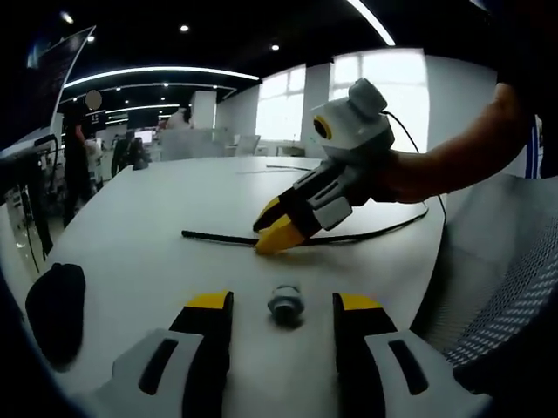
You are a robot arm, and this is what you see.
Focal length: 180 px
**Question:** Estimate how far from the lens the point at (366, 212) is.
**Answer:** About 34.0 cm

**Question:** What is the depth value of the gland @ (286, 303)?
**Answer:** About 10.2 cm

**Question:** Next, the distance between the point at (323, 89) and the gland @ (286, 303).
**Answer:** About 366.4 cm

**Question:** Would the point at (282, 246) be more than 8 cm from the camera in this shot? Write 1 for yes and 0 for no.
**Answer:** 1

